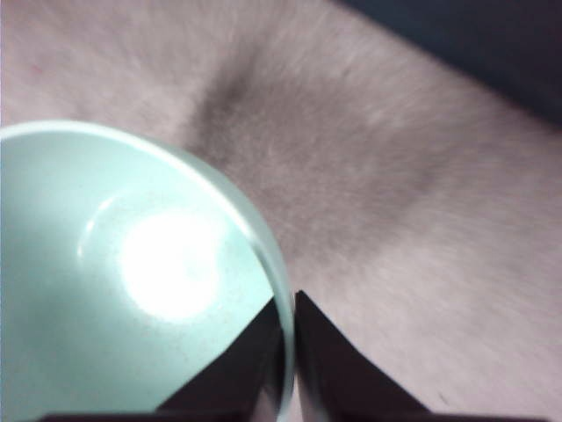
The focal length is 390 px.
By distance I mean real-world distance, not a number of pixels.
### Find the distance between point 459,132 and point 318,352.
14.6 cm.

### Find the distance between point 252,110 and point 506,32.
12.1 cm.

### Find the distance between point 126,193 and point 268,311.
7.8 cm.

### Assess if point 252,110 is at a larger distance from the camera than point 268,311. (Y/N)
Y.

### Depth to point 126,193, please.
15.0 cm.

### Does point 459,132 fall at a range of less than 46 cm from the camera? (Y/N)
Y.

